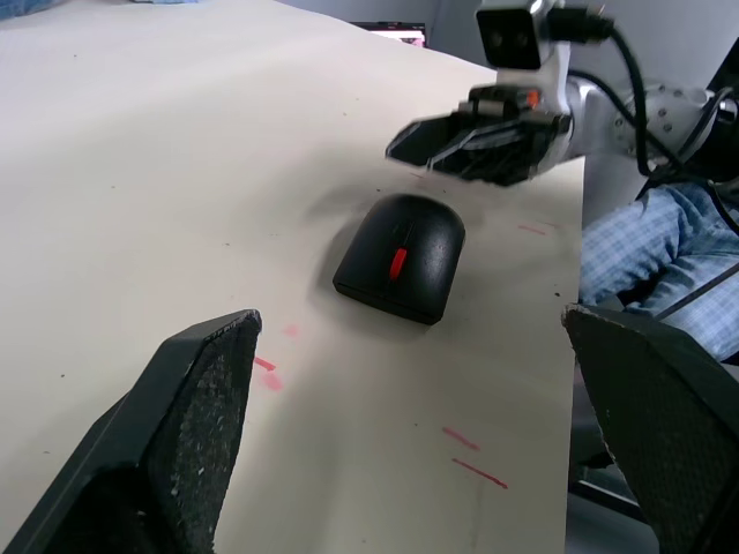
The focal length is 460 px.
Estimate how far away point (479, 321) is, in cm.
24.0
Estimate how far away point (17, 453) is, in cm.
14.7
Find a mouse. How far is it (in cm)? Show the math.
Pixel: (401, 259)
Endpoints: (353, 237), (455, 270)
Span in the image = √((455 − 353)² + (270 − 237)²) = 107 px
True span ≈ 5.9 cm
Depth = focal length × true span / span in the image = 460 × 5.9 / 107 = 25.4 cm
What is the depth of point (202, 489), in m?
0.07
